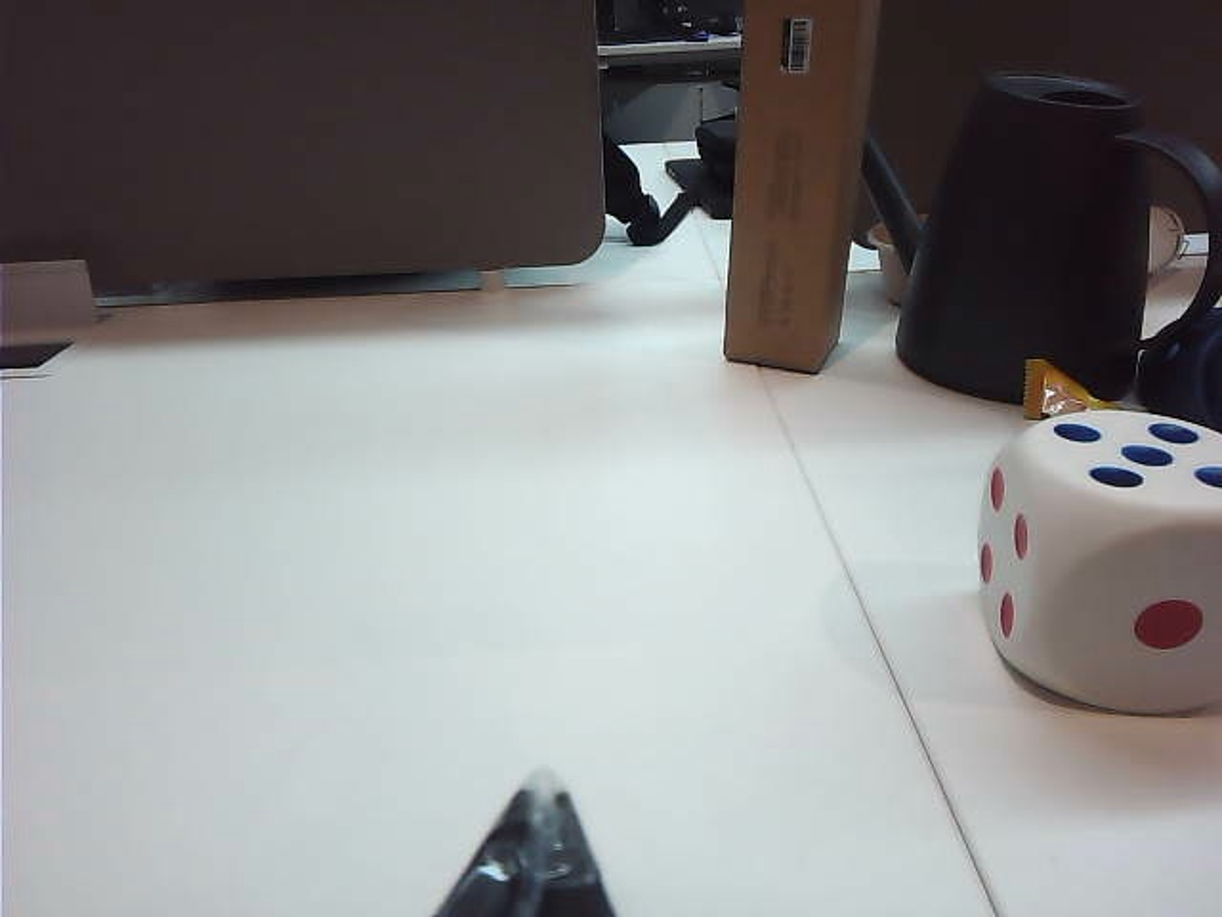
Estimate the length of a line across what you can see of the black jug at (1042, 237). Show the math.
True size ≈ 17.4 cm
Edge pixels: (1042, 75), (1042, 358)
Size in the image = 358 − 75 = 283 px
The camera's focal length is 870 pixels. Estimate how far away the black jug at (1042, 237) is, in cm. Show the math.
Depth = focal length × true size ÷ size in the image = 870 × 17.4 ÷ 283 = 53.5 cm
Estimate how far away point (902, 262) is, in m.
0.646
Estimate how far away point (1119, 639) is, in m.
0.292
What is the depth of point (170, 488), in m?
0.476
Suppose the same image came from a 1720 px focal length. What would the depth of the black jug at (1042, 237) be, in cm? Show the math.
Depth = focal length × true size ÷ size in the image = 1720 × 17.4 ÷ 283 = 105.8 cm
